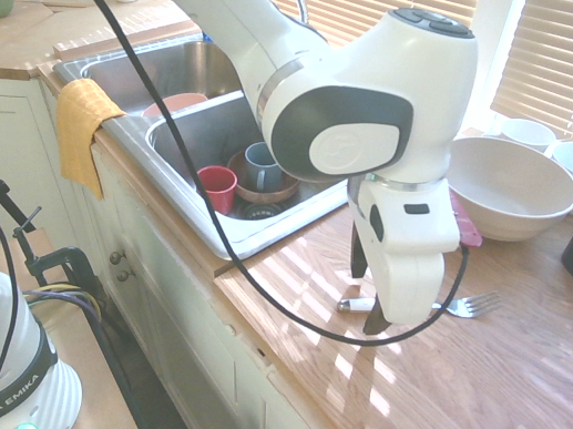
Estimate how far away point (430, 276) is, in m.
0.37
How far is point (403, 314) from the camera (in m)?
0.38
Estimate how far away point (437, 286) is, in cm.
37.0
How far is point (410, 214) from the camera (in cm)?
36.9
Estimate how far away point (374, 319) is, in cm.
46.0
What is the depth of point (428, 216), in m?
0.37
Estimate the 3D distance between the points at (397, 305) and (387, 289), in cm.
1.7
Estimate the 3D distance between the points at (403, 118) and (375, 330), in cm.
27.1
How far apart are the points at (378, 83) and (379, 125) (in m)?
0.03
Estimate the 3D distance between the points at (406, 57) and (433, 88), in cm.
3.3
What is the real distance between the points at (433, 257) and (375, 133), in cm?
13.1
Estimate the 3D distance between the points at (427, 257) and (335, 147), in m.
0.14
